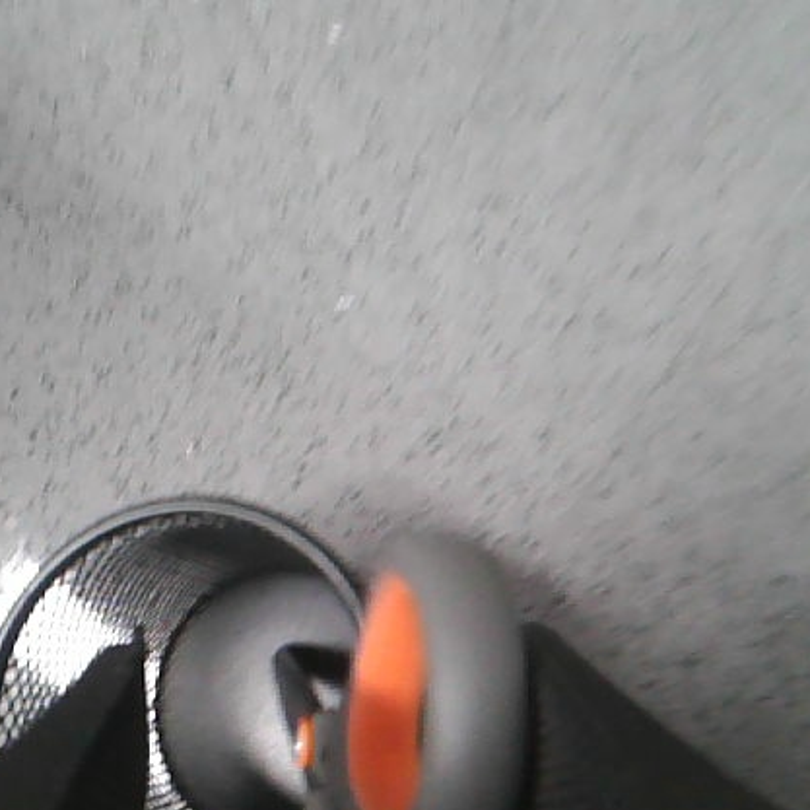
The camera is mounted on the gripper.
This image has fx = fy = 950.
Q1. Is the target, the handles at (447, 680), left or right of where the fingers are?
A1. Right.

